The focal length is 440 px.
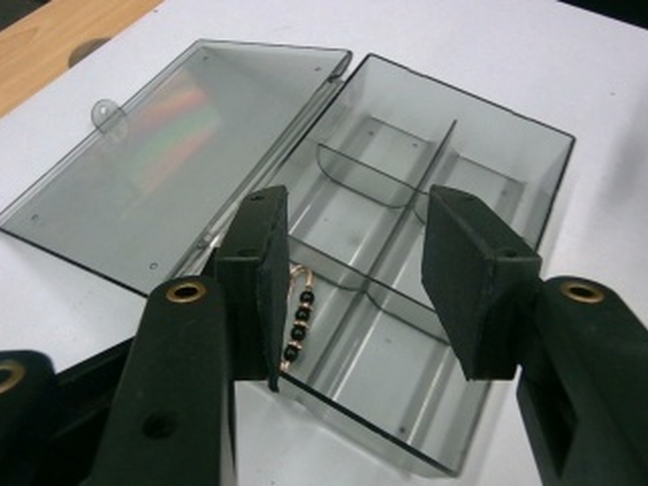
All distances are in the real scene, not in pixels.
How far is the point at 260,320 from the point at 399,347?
14.3 cm

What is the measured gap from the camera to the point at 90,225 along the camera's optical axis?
23.6 cm

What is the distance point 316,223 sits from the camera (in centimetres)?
24.3

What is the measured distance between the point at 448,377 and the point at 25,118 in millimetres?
287

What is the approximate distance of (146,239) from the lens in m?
0.234

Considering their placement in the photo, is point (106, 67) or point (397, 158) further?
point (106, 67)

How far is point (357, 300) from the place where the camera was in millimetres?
220

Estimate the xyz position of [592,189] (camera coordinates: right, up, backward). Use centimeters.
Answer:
(16.7, 3.3, -27.2)

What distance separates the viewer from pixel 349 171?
24.5 cm

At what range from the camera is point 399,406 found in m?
0.199

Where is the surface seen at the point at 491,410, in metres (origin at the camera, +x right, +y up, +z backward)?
(0.077, -0.077, -0.202)

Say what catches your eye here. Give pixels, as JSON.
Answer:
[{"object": "beaded bracelet", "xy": [298, 314]}]

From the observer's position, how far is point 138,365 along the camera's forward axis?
61mm

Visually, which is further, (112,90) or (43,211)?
(112,90)

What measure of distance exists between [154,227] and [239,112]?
9.6cm

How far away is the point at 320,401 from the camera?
16.0 cm

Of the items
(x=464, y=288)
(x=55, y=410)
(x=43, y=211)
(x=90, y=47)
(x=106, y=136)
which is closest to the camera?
(x=55, y=410)

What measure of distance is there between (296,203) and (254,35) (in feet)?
0.524
